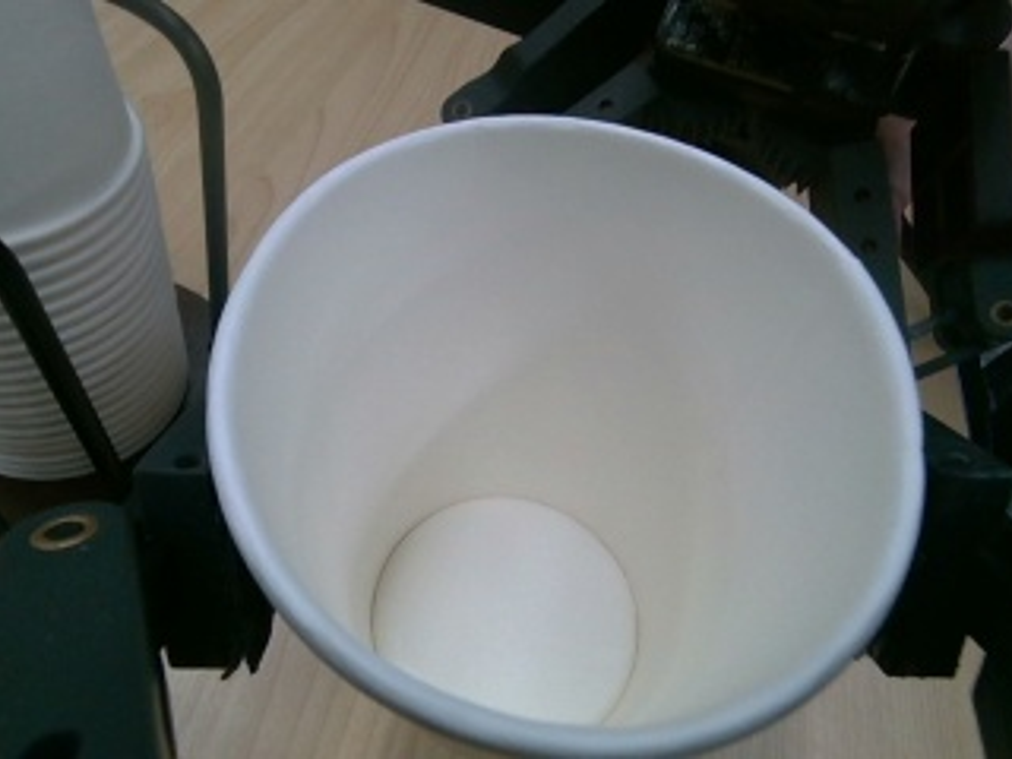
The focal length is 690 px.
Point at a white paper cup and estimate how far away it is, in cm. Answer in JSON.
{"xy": [567, 466], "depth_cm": 12.1}
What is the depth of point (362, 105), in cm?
37.9
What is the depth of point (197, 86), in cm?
17.1
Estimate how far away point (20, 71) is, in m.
0.127
